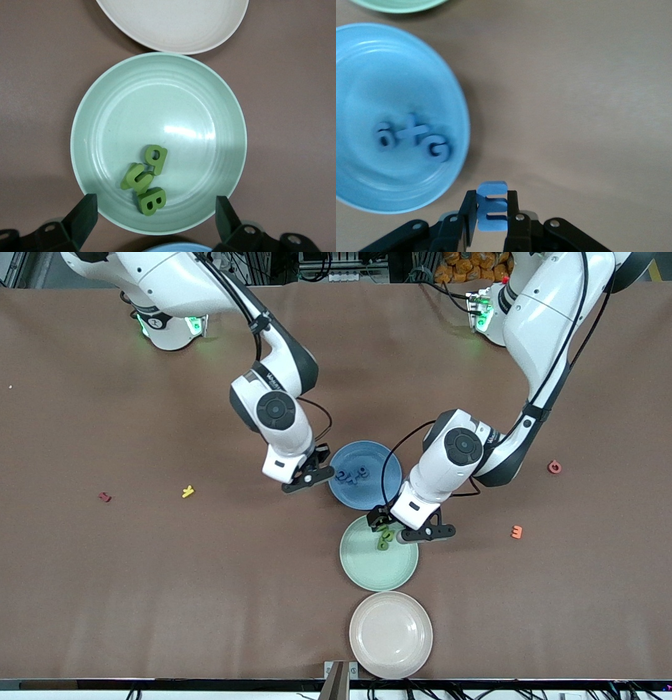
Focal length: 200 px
Q: which one closer to camera, the point at (129, 42) or the point at (322, 143)?
A: point at (129, 42)
Q: which one closer to camera, the point at (65, 130) or the point at (210, 90)?
A: point at (65, 130)
Q: Report the depth value at the mint green plate at (173, 100). Measure in centimetres.
A: 24.5
Q: Give me the range from the camera to the point at (98, 40). Measure in centimetres.
A: 22.6
Q: please estimate depth for the point at (194, 195)
Measure in centimetres.
A: 24.8
